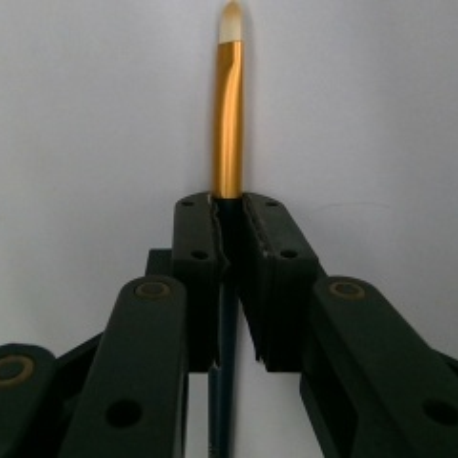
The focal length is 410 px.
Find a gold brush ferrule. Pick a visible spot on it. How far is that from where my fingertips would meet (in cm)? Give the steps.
Where the fingertips would meet: at (236, 252), depth ≈ 11.2 cm
Gold brush ferrule: at (228, 128), depth ≈ 9.8 cm
Forward = object depth - fingertip depth = 9.8 - 11.2 = -1.4 cm
Right of the fingertips ≈ -0.3 cm
Down from the fingertips ≈ -3.0 cm
Straight-line distance = sqrt(forward^2 + right^2 + down^2) = sqrt((-1.4)^2 + (-0.3)^2 + (-3.0)^2) = 3.3 cm
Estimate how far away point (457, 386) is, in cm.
4.9
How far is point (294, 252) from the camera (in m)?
0.074
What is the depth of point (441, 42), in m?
0.091
